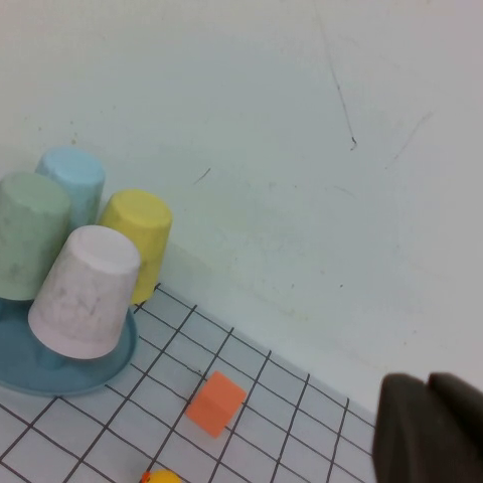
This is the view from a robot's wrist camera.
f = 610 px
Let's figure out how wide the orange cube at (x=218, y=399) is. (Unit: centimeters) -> 3.1 cm.
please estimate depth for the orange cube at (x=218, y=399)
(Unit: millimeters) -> 467 mm.
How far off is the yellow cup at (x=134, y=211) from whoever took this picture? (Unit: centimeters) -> 45.0 cm.
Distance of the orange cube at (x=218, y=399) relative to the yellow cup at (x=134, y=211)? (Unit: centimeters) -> 15.8 cm.
